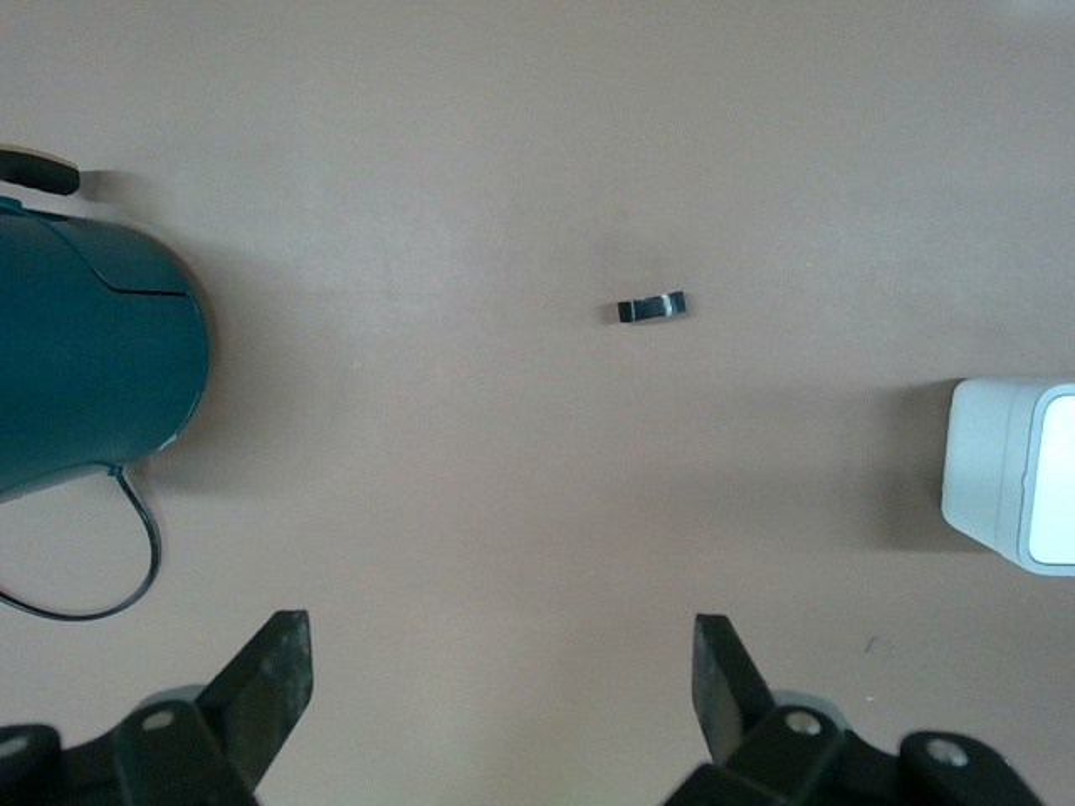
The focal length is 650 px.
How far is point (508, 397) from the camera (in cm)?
61.7
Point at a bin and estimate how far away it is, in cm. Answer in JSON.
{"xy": [1017, 472], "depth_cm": 49.9}
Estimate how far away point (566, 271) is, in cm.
59.9
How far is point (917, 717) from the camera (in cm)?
64.6
